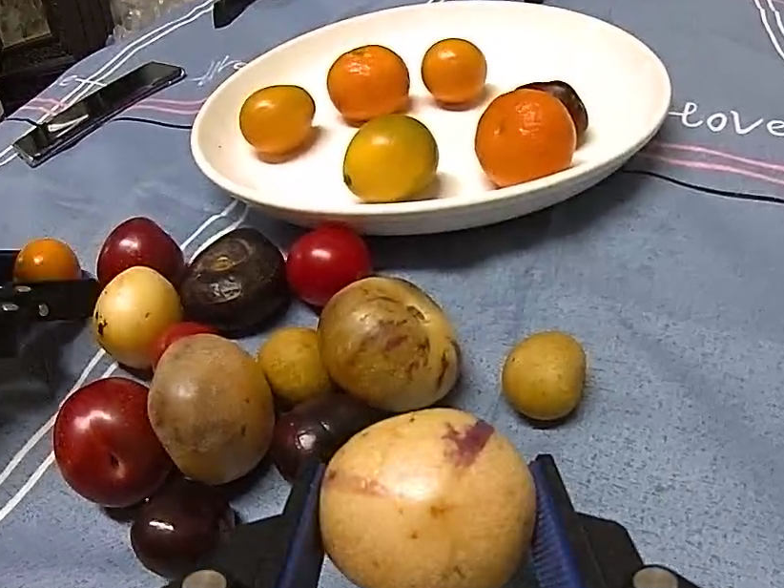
[request] A card covers exactly one half of the image, left or right. Which half must it be if the part of the white plate at 622,82 is hidden?
(A) left
(B) right
[reply] B
[request] Suppose the robot wants the tangerine at 526,138 to leave its view as fast as possible. Should it rotate the camera right or left?
(A) left
(B) right
[reply] A
[request] If a banner gradually covered the image from the bottom up, which of the small yellow fruit at 547,367 or the tangerine at 526,138 would be hidden first?
(A) the small yellow fruit
(B) the tangerine
[reply] A
